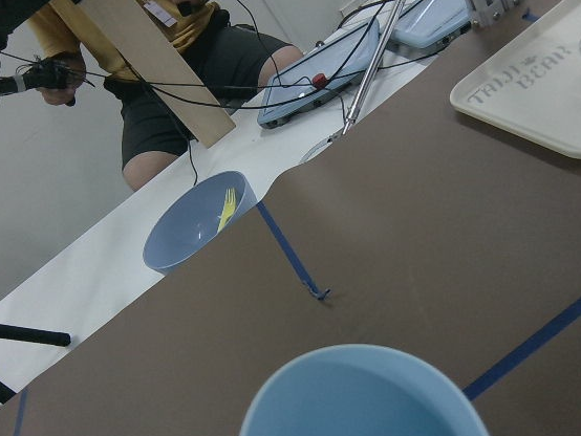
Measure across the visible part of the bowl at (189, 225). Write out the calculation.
Actual span ~ 19.3 cm
Opposite edges: (144, 259), (245, 179)
Span in pixels = sqrt((245 - 144)**2 + (259 - 179)**2) = 129 px
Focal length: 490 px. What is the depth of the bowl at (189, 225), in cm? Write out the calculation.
Depth = focal length * actual span / span in pixels = 490 * 19.3 / 129 = 73.3 cm
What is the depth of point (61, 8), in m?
1.334
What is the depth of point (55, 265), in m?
1.210
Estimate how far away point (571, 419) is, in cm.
27.4
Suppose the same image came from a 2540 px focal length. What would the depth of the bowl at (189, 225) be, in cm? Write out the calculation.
Depth = focal length * actual span / span in pixels = 2540 * 19.3 / 129 = 380.0 cm
